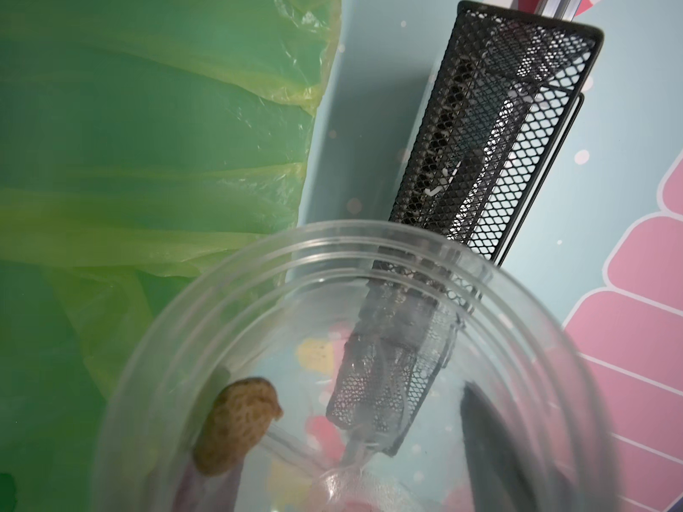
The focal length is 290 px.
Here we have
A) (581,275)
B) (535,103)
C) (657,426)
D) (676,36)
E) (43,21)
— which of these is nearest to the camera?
(43,21)

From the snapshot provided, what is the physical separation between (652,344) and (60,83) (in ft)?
2.235

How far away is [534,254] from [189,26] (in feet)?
1.459

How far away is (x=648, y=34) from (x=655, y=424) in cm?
53.2

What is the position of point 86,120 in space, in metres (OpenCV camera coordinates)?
(-0.125, -0.062, 0.141)

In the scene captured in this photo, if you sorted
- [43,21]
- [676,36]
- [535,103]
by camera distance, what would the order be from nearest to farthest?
[43,21]
[535,103]
[676,36]

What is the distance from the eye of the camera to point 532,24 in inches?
6.55

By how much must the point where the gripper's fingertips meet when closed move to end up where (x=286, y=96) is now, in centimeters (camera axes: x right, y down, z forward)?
(-3.1, -12.7, 5.3)

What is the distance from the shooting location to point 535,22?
16.6cm

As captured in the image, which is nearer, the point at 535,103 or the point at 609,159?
the point at 535,103

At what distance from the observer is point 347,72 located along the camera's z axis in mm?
362

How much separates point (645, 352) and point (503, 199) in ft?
1.441

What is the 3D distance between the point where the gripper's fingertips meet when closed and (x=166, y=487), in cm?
5.2

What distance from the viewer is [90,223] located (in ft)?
0.474

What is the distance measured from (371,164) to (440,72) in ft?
0.685

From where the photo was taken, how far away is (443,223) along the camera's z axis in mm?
221

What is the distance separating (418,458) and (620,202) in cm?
44.0

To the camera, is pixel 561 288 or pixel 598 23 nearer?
pixel 598 23

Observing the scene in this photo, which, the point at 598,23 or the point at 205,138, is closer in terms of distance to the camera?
the point at 205,138

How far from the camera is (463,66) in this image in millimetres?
186

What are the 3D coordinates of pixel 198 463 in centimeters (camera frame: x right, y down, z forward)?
(-3.5, 4.7, 7.2)

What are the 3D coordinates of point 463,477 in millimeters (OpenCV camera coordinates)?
(37, 62, 87)

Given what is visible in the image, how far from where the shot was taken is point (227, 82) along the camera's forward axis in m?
0.145

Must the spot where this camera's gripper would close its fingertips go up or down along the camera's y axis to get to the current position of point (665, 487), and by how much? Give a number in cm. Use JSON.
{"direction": "down", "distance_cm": 32.6}

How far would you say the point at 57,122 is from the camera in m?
0.139

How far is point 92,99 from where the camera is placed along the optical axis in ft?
0.457

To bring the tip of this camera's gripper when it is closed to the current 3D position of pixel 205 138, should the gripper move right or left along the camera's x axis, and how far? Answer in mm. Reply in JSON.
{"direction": "left", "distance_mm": 75}
